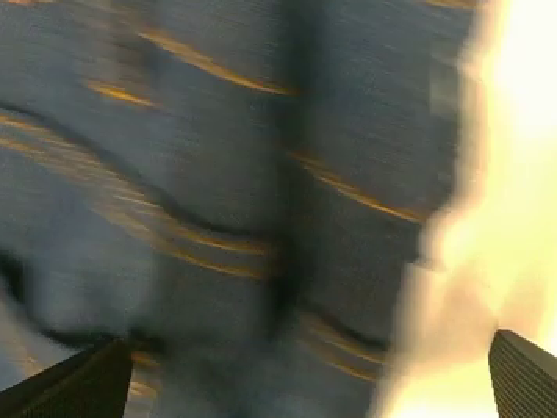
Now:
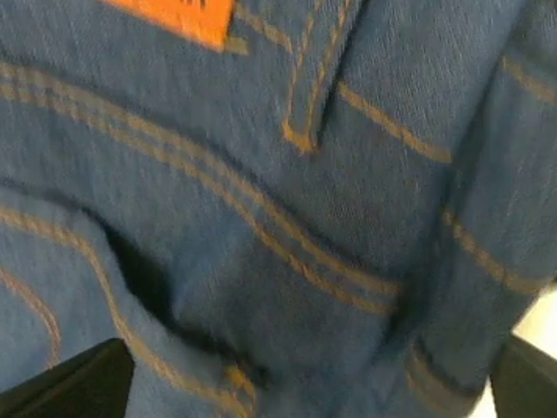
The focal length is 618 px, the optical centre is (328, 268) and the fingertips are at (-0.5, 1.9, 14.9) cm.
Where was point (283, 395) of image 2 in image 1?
[185, 385]
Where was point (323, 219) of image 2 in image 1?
[169, 182]
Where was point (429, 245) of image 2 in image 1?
[285, 189]
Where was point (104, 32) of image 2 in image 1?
out of view
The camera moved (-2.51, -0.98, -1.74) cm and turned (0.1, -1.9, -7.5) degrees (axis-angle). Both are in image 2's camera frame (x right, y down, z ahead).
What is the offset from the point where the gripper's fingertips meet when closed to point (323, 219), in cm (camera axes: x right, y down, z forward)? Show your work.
Same point in image 1: (169, 182)
Lens distortion: small
Without the rotation = (169, 182) rotated by (-0.1, 1.9, 7.5) degrees = (203, 165)
Parallax in x = 203 − 323 = -120 px
Pixels from centre = 203 − 328 = -125 px
Depth = (focal length × move right − pixels from centre × move ahead) / parallax = (618 × (-2.51) − (-125) × (-1.74)) / (-120) = (-1551.18 − 217.5) / (-120) = -1768.68 / (-120) = 14.7 cm
Right of the camera = (x − centre x) × depth / focal length = (323 − 328) × 14.7 / 618 = -0.1 cm
Down from the camera = (y − centre y) × depth / focal length = (219 − 268) × 14.7 / 618 = -1.2 cm
From the fingertips = (right, down, depth) − fingertips = (-0.1, -1.2, 14.7) − (-0.5, 1.9, 14.9) = (0.4, -3.1, -0.2) cm
Between the fingers? no
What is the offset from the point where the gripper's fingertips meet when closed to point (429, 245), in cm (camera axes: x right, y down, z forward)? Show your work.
Same point in image 1: (285, 189)
Lens distortion: small
Without the rotation = (285, 189) rotated by (-0.1, 1.9, 7.5) degrees = (316, 187)
Parallax in x = 316 − 429 = -113 px
Pixels from centre = 316 − 328 = -12 px
Depth = (focal length × move right − pixels from centre × move ahead) / parallax = (618 × (-2.51) − (-12) × (-1.74)) / (-113) = (-1551.18 − 20.88) / (-113) = -1572.06 / (-113) = 13.9 cm
Right of the camera = (x − centre x) × depth / focal length = (429 − 328) × 13.9 / 618 = 2.3 cm
Down from the camera = (y − centre y) × depth / focal length = (245 − 268) × 13.9 / 618 = -0.5 cm
From the fingertips = (right, down, depth) − fingertips = (2.3, -0.5, 13.9) − (-0.5, 1.9, 14.9) = (2.8, -2.4, -1.0) cm
Between the fingers? no
